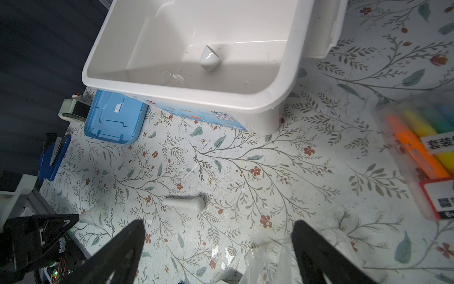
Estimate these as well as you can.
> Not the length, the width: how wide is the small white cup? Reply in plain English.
Best guess: 39 millimetres.
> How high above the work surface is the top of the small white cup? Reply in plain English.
Its top is 48 millimetres up.
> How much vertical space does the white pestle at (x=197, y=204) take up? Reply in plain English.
I'd say 24 millimetres.
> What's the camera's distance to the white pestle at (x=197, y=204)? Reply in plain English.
The camera is 287 millimetres from the white pestle at (x=197, y=204).
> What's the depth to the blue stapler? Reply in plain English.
Around 530 millimetres.
